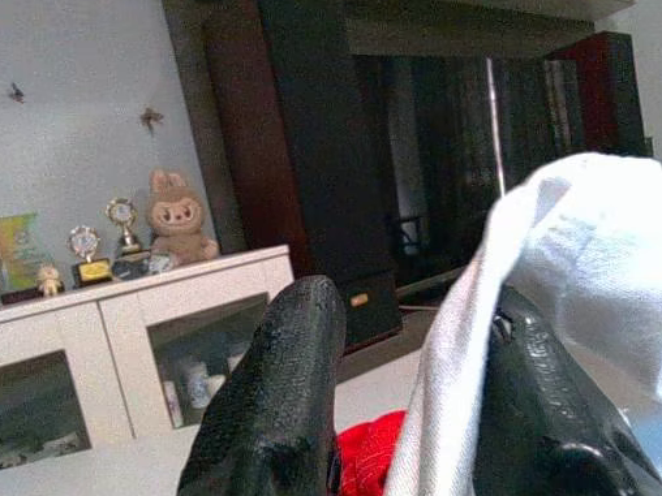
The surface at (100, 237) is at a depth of 125 cm.
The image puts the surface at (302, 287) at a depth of 8 cm.
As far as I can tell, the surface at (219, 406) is 7 cm from the camera.
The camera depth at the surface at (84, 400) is 87 cm.
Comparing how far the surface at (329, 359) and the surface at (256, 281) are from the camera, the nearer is the surface at (329, 359).
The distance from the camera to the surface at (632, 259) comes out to 9 cm.
